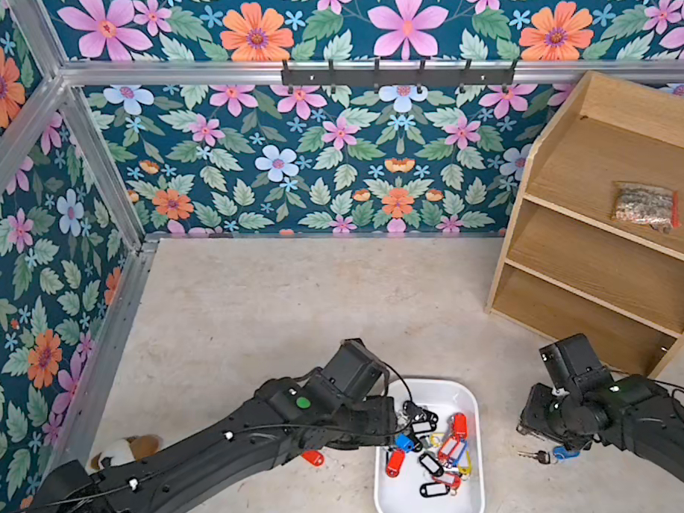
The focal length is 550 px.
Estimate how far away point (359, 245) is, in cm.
121.5
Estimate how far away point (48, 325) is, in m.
0.964
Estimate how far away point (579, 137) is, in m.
0.933
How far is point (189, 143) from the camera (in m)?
1.076
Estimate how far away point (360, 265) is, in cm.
117.8
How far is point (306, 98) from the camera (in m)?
1.011
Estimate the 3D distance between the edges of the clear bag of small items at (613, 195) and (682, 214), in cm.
9.7
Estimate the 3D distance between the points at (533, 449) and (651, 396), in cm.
34.2
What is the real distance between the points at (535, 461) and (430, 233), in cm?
56.0
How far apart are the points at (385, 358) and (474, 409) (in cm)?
21.6
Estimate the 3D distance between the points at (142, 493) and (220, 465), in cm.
7.2
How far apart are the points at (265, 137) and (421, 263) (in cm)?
41.7
